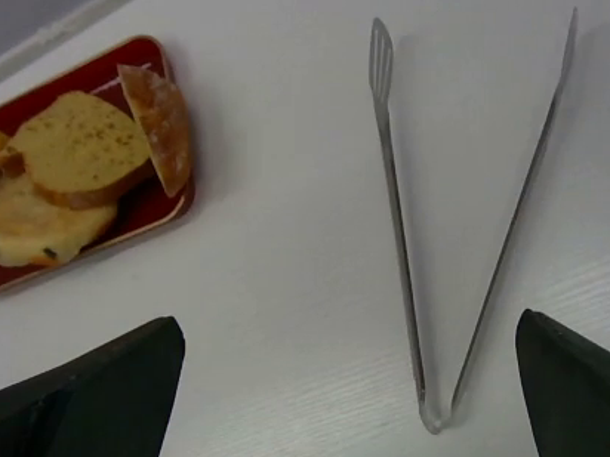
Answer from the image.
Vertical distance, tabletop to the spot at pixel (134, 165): 35 millimetres
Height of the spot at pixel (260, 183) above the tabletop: 0 millimetres
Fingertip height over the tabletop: 228 millimetres
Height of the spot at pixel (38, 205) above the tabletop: 47 millimetres
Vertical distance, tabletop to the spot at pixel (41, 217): 49 millimetres
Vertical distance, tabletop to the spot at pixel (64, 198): 53 millimetres
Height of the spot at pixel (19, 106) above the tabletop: 18 millimetres
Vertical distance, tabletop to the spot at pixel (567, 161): 0 millimetres
